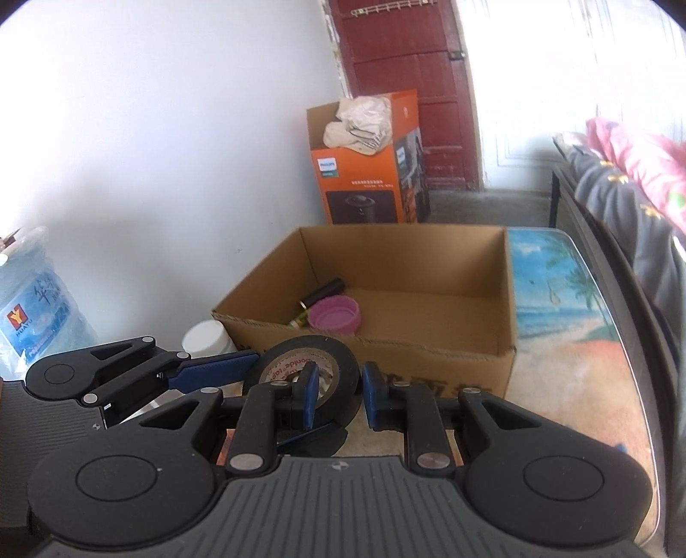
front-most of the dark tube @ 320,296, the point at 429,171 ... the dark tube @ 320,296
nearer the camera, the beach-print cover @ 570,318 or the box @ 386,275 ... the beach-print cover
far object the pink lid @ 335,318 vs the white-capped jar @ 205,339 ... the pink lid
